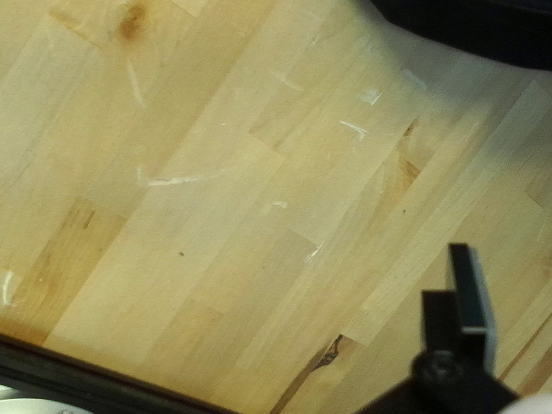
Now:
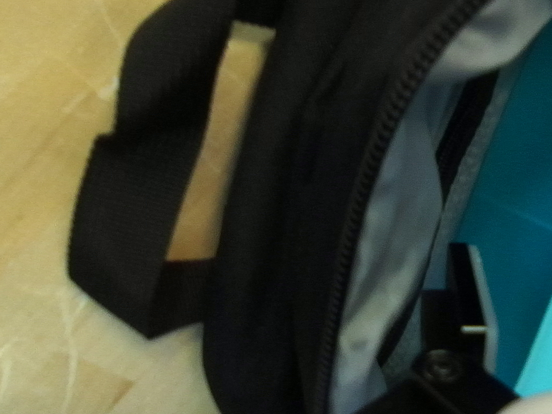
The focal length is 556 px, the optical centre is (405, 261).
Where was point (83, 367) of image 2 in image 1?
out of view
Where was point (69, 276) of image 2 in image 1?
out of view
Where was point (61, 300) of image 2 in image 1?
out of view
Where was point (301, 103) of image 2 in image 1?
out of view
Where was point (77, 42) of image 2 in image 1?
out of view
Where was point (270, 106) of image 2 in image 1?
out of view
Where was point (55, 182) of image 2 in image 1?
out of view
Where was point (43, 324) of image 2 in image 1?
out of view
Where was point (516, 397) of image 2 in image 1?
on the gripper
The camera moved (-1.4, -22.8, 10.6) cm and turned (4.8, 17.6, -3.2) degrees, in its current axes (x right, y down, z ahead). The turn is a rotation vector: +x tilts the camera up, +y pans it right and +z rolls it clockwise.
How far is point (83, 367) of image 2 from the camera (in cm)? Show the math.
In image 1: out of view, so can't triangulate
Estimated depth ≈ 17.8 cm
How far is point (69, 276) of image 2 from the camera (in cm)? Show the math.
In image 1: out of view, so can't triangulate
Estimated depth ≈ 16.5 cm
